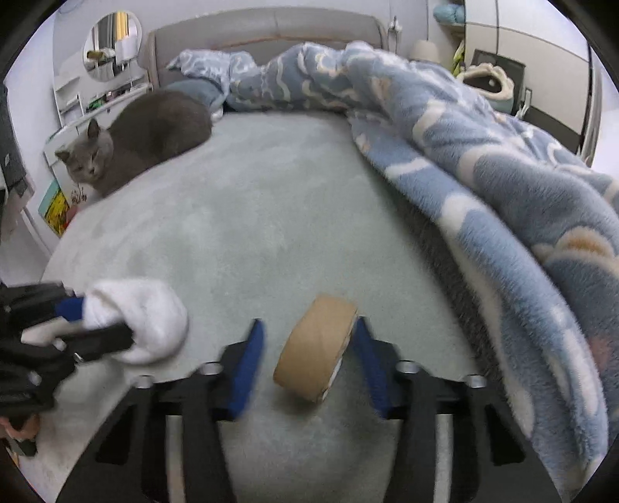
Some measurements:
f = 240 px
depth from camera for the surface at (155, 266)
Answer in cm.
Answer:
About 16.9 cm.
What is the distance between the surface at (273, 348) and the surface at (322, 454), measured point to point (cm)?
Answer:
About 6.3 cm.
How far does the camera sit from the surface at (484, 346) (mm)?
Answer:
About 105 mm.
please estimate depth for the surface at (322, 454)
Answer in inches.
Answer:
About 3.2 in.
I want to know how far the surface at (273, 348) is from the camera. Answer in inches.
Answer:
About 4.8 in.
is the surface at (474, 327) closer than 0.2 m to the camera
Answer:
Yes.
